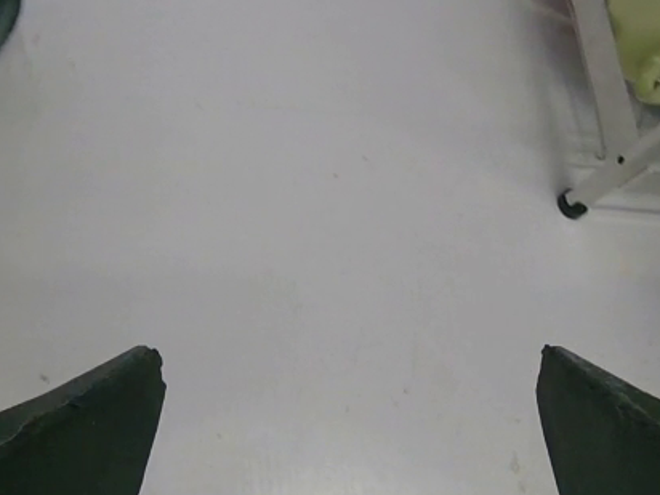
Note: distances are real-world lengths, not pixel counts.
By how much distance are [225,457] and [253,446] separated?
0.016m

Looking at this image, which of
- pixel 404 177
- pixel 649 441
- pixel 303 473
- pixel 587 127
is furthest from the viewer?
pixel 587 127

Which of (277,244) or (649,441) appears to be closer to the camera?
(649,441)

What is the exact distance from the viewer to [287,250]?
37.9 cm

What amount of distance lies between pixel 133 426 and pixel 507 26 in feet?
1.633

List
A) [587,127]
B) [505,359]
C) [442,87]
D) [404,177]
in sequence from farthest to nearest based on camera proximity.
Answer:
[587,127], [442,87], [404,177], [505,359]

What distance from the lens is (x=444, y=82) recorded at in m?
0.480

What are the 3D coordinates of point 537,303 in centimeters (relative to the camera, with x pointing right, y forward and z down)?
(14.2, 42.4, 3.8)

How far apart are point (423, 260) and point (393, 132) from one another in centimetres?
9.7

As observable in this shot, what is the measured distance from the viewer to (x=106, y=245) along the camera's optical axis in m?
0.345

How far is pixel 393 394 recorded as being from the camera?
363mm

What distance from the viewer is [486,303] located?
16.14 inches

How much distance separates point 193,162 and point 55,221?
0.086 meters

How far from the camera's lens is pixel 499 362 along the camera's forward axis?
0.395 metres

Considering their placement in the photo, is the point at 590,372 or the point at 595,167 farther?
the point at 595,167

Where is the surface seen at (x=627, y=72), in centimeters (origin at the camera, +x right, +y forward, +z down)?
(22.5, 47.4, -13.2)

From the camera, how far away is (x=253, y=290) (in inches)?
14.24

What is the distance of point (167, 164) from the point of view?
0.377 meters

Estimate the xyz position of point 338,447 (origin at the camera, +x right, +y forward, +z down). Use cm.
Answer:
(0.5, 33.9, 11.0)

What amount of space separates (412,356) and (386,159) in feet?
0.452

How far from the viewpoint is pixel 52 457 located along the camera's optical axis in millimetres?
94

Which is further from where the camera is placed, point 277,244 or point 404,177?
point 404,177

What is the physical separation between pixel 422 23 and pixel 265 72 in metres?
0.148
